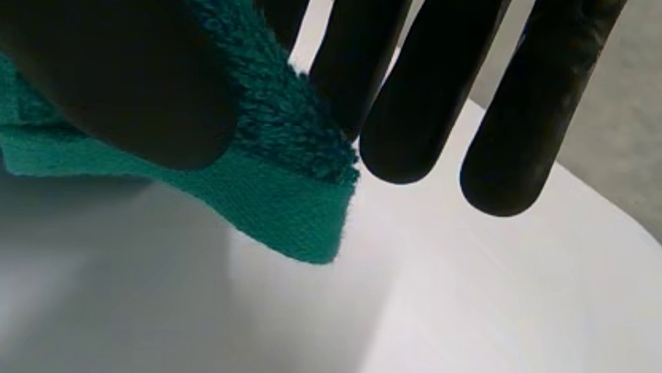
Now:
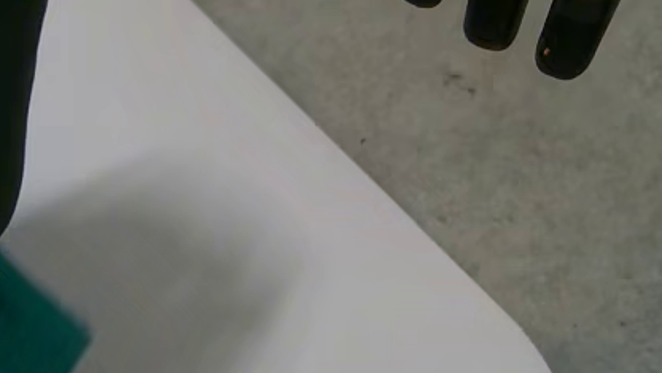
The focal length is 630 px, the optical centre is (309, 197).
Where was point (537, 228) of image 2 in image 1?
[636, 129]
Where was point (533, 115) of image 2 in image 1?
[620, 33]
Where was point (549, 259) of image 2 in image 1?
[651, 154]
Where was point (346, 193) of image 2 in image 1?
[467, 122]
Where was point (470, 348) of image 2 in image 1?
[587, 227]
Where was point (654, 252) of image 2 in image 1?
out of view
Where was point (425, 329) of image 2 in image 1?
[549, 213]
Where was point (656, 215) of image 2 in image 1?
out of view
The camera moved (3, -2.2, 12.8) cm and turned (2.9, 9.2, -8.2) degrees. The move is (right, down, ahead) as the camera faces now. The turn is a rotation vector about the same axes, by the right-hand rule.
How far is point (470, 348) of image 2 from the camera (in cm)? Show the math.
In image 1: (587, 227)
Lens distortion: small
Without the rotation = (587, 227) rotated by (-2.9, -9.2, 8.2) degrees = (466, 287)
Shift in y = 287 - 348 = -61 px
Pixels from centre = 287 - 197 = 90 px
Depth = (focal length · move down - pixels from centre · move ahead) / shift = (630 · (-2.2) - 90 · 12.8) / (-61) = (-1386 - 1152) / (-61) = -2538 / (-61) = 41.6 cm
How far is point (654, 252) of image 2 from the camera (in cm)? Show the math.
In image 1: out of view, so can't triangulate
Depth by eye ≈ 51.4 cm
